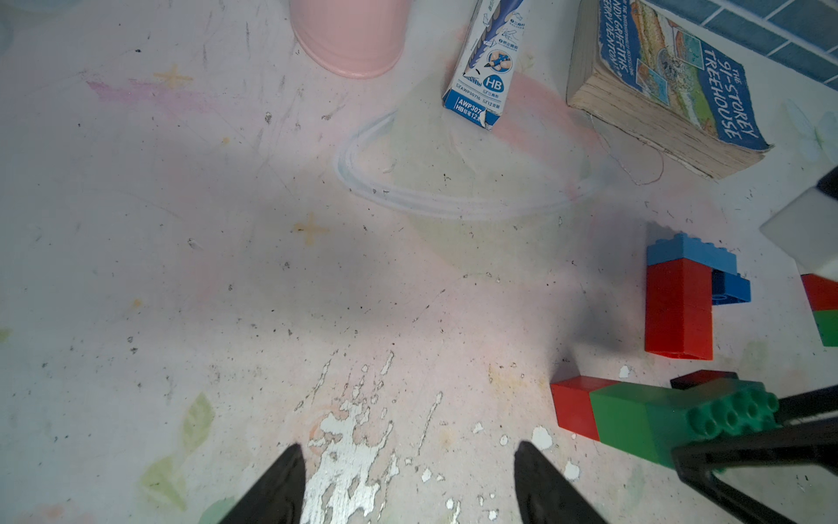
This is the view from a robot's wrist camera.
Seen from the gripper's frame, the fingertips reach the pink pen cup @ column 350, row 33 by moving 4.2 centimetres left, 14.0 centimetres up and 19.6 centimetres forward.
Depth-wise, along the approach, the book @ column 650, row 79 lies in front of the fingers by 26.5 centimetres.
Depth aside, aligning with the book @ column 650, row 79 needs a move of 22.7 centimetres right and 12.1 centimetres up.
